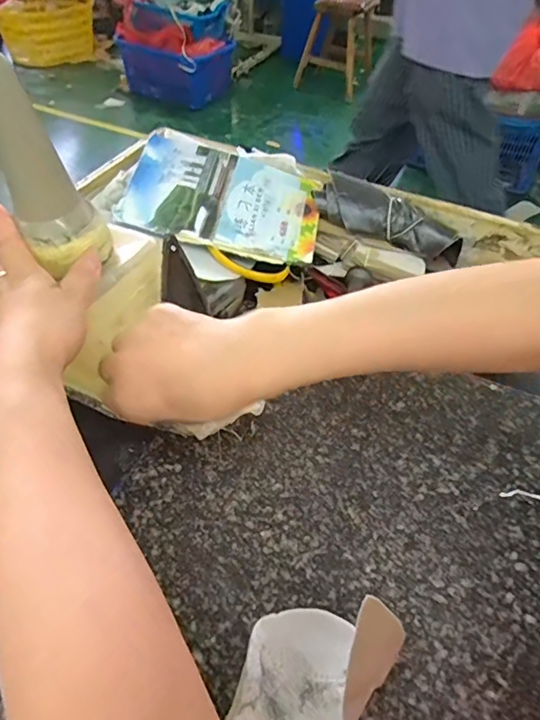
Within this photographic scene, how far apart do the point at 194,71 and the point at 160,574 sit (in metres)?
2.499

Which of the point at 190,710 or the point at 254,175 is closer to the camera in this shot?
the point at 190,710

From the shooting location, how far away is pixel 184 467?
392 millimetres

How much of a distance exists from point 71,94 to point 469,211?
251.4 centimetres

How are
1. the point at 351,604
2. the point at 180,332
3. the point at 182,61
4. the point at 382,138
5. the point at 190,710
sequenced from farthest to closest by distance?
1. the point at 182,61
2. the point at 382,138
3. the point at 351,604
4. the point at 180,332
5. the point at 190,710

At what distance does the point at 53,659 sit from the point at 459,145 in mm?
1390

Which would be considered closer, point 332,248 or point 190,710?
point 190,710

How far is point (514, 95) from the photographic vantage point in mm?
1880

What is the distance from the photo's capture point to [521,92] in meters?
1.864

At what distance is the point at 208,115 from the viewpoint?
2371 millimetres

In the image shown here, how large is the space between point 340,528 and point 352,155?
1.486m

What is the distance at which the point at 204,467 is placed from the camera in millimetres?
392

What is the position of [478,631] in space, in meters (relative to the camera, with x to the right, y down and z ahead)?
(0.138, 0.180, 0.326)

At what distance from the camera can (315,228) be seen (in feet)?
1.784

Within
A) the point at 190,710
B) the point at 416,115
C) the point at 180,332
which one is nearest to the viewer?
the point at 190,710

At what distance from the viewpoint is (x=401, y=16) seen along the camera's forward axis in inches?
47.41

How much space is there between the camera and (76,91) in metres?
2.435

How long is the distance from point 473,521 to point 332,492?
4.28 inches

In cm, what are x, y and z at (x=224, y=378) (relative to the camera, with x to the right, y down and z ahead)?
(-2.6, 1.1, 28.3)

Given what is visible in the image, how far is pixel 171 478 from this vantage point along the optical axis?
38.4 centimetres

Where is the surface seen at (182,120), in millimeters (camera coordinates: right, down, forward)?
(-408, -1120, 2297)

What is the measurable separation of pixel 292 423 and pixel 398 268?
0.243 metres

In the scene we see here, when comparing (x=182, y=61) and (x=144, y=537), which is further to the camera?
(x=182, y=61)
